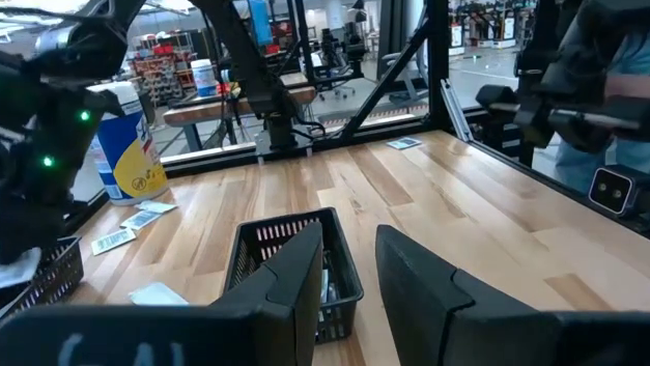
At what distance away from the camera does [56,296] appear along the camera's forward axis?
0.375m

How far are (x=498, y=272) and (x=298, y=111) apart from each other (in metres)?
0.535

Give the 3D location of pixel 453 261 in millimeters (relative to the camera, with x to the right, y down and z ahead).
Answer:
(136, 83, 353)

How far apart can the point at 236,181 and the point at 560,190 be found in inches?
21.18

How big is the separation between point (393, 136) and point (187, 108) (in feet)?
1.972

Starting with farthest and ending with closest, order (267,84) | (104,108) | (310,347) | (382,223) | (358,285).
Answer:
(267,84) → (382,223) → (104,108) → (358,285) → (310,347)

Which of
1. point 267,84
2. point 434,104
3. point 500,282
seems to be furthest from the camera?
point 434,104

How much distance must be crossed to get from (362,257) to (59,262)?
1.140ft

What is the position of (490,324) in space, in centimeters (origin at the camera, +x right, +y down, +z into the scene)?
(2.3, 1.9, 4.6)

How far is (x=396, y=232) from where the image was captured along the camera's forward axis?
9.7cm

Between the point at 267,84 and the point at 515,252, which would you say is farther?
the point at 267,84

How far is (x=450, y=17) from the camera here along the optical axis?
2.387 feet

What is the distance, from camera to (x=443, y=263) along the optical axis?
0.246 feet

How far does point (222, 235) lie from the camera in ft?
1.568

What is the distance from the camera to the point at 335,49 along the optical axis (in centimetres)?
313.6

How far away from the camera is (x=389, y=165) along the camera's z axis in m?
0.620

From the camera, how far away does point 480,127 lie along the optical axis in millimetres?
736

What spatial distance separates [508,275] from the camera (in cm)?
32.5

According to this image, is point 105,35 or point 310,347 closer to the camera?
point 310,347

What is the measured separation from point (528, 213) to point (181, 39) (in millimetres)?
3454

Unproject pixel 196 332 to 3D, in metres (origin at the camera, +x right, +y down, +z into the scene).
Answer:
(-0.013, 0.015, 0.034)

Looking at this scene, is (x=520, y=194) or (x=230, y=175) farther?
(x=230, y=175)

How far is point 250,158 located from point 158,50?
3.047 metres
